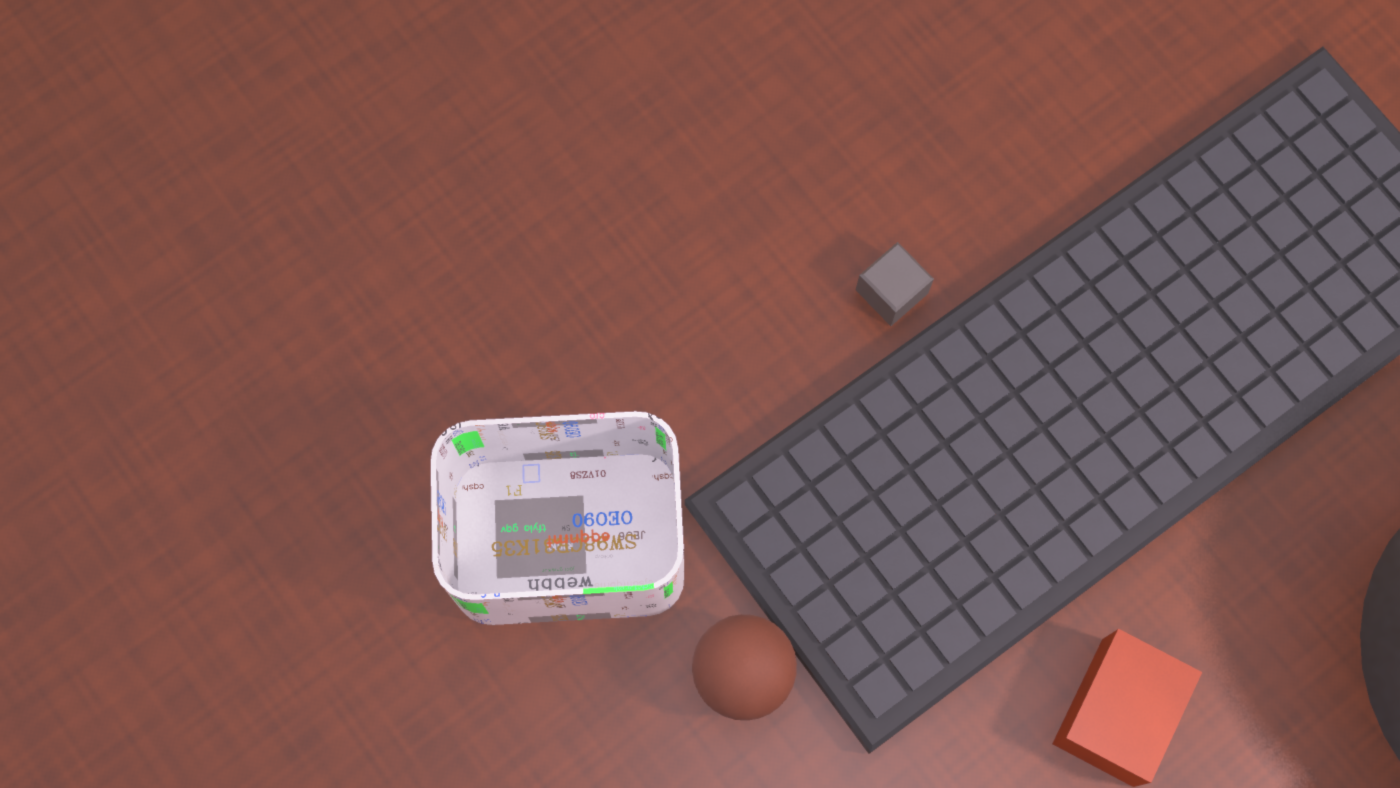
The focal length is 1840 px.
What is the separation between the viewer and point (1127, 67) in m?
0.843

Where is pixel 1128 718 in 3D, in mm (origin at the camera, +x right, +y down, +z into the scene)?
(171, 130, 734)

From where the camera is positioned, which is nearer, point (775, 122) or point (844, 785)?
point (844, 785)

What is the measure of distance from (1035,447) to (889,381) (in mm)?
68

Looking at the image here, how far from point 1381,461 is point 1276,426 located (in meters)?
0.052

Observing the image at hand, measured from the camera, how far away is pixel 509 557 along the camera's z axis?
0.779 m

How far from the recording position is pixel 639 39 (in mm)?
846

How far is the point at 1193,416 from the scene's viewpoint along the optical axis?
78.2cm

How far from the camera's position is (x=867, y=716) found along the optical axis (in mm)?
751

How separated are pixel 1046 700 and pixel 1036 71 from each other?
286 mm

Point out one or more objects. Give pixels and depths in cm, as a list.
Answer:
- cube (894, 284): 79.1 cm
- bin (558, 517): 78.3 cm

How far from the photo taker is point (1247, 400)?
0.784 meters

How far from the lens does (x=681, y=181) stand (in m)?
0.828

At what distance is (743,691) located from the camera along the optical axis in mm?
728

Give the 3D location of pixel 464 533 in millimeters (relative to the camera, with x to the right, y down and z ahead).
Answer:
(-100, 59, 781)

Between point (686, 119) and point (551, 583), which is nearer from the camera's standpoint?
point (551, 583)

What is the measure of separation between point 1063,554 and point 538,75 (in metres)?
0.319

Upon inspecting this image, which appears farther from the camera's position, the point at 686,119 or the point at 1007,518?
the point at 686,119
